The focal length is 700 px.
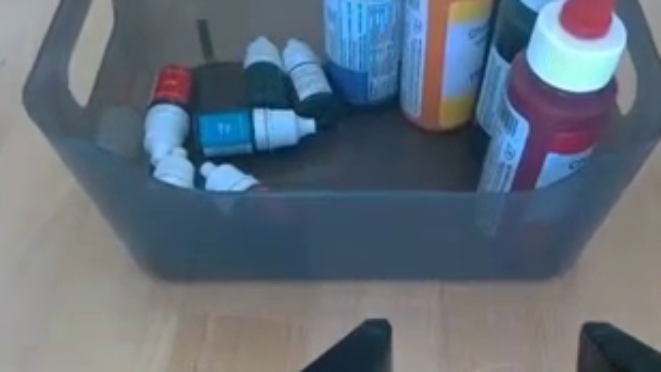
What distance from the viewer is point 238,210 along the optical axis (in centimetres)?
21.6

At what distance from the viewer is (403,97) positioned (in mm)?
301

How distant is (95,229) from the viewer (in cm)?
27.7

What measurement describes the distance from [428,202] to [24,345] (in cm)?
14.8

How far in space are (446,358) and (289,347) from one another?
55 millimetres

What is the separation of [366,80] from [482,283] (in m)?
0.101

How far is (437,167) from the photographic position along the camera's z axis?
290 mm

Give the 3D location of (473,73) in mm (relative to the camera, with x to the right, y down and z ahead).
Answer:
(59, -46, 281)

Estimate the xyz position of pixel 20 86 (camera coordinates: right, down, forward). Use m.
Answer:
(-0.138, -0.044, 0.333)

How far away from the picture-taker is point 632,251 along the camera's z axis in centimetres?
26.1

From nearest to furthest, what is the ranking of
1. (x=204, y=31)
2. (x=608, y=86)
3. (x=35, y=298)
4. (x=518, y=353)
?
(x=608, y=86), (x=518, y=353), (x=35, y=298), (x=204, y=31)

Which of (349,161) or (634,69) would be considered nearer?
(634,69)

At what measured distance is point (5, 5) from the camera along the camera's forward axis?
14.73 inches

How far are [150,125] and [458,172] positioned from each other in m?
0.126

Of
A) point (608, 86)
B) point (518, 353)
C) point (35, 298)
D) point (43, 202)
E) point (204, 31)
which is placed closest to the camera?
point (608, 86)

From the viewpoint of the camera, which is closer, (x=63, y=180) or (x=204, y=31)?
(x=63, y=180)

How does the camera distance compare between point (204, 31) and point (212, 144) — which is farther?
point (204, 31)

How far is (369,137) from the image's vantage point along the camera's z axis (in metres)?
0.302

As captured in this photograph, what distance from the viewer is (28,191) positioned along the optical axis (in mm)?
292

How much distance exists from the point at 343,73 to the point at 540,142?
10.9 centimetres

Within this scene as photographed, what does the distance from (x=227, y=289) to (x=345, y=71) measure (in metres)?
0.105

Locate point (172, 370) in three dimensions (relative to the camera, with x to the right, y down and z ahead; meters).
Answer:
(-0.053, 0.063, 0.236)

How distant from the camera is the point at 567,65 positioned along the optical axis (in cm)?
19.6
